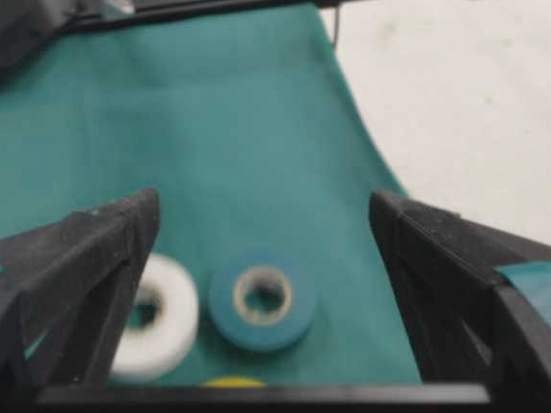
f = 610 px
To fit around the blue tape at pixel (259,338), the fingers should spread 2.7 inches.
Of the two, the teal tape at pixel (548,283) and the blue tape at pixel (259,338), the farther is the blue tape.
